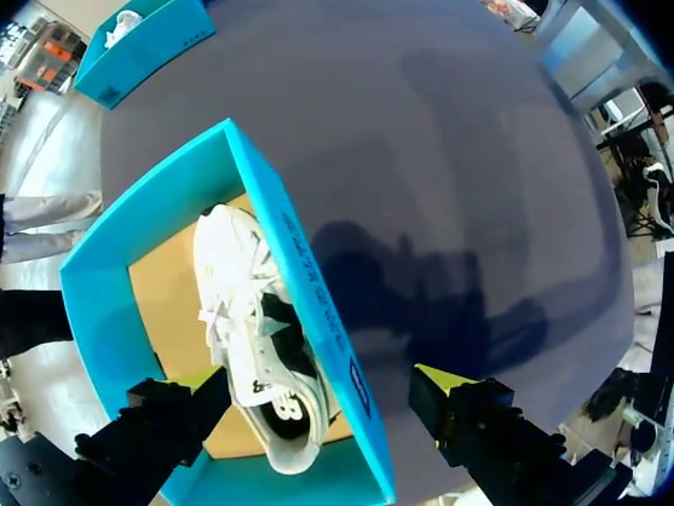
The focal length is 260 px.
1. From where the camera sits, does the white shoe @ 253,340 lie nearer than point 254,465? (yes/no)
yes
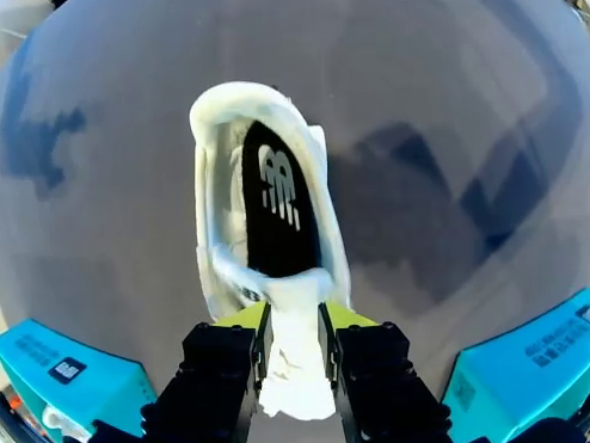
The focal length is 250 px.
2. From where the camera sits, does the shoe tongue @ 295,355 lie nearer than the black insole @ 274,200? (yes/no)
yes
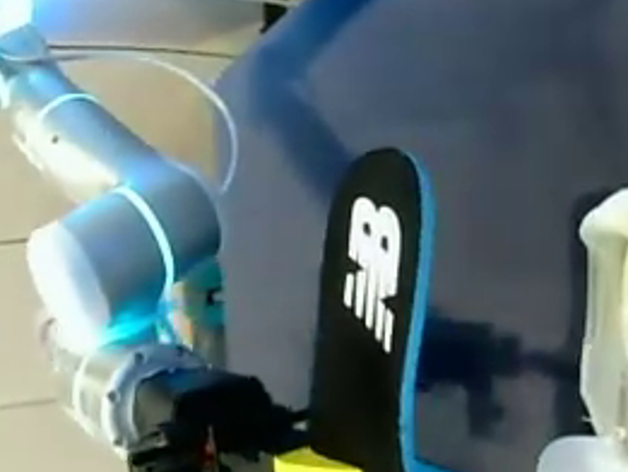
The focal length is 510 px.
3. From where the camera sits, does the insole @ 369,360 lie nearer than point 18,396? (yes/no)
yes
